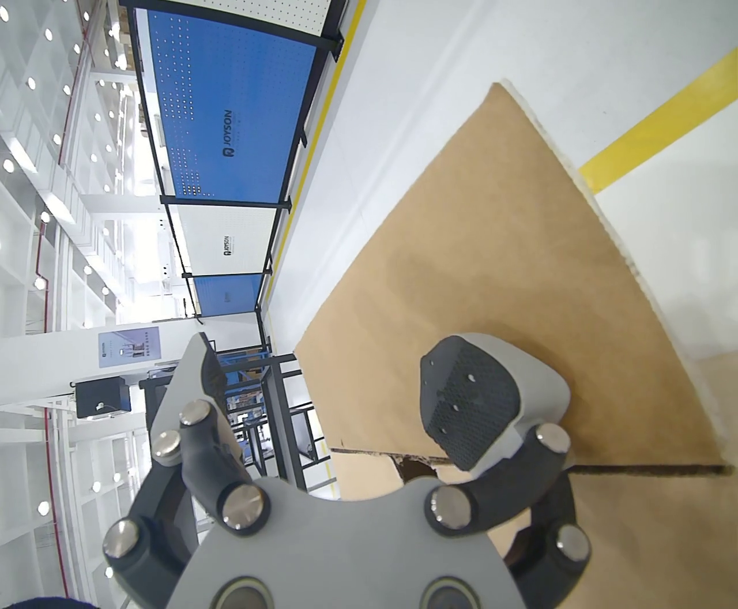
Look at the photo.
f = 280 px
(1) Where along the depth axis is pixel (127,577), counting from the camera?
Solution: around 2.1 inches
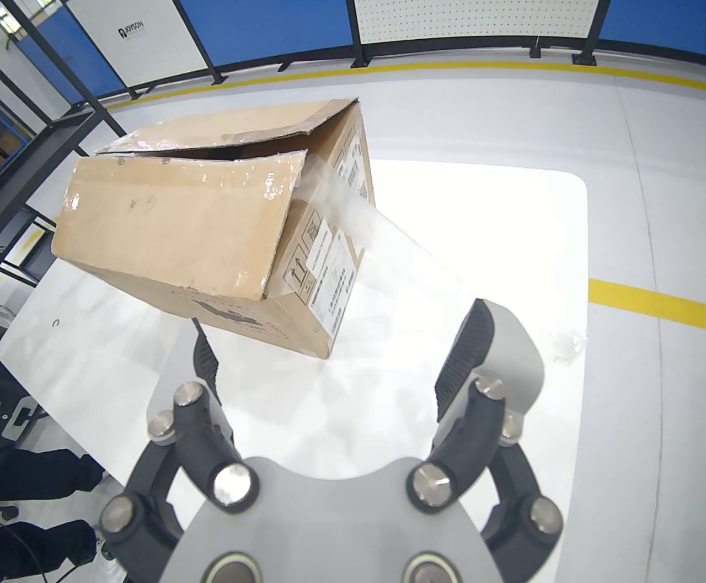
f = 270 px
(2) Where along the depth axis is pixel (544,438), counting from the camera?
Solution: around 9.6 inches
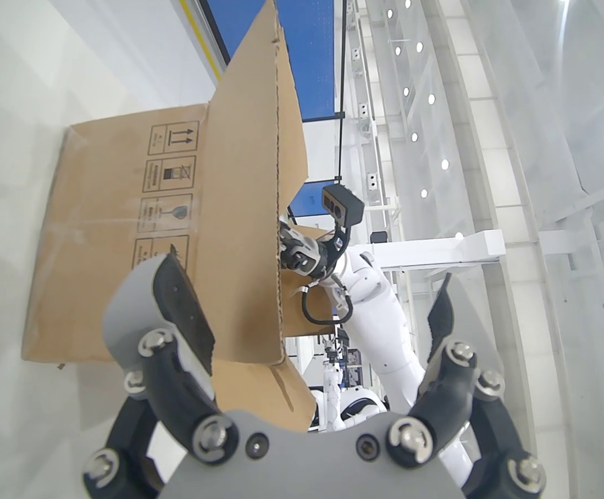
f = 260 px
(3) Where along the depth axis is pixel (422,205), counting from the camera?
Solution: around 234.3 inches
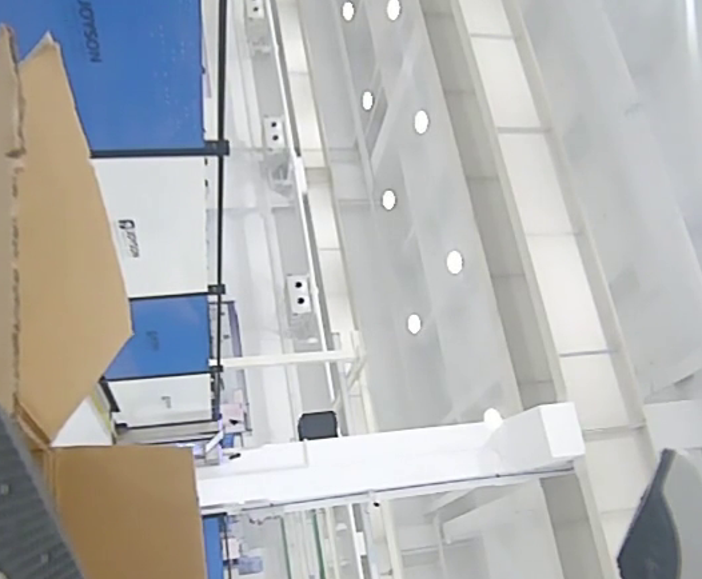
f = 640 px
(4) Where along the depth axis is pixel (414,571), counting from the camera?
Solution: around 245.2 inches
